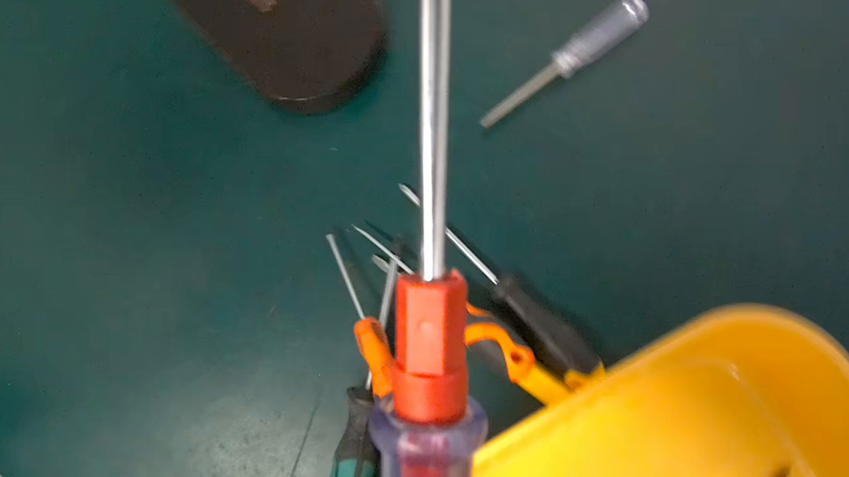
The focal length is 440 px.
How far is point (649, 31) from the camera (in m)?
0.351
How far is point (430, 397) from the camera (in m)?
0.073
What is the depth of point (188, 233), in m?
0.360
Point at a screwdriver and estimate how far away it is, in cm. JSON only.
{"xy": [626, 14], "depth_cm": 34.6}
